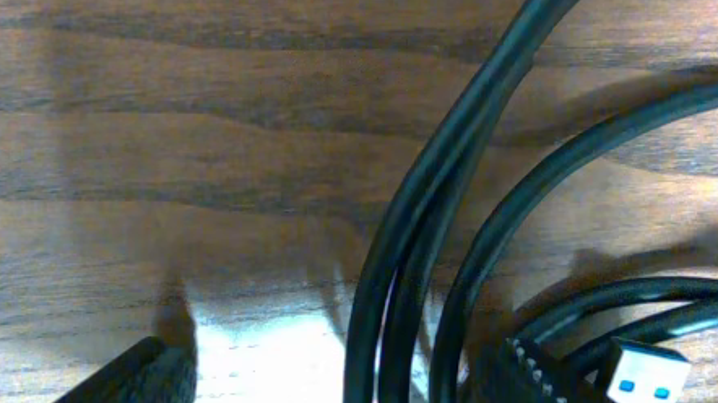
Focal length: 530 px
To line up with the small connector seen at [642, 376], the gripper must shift right.
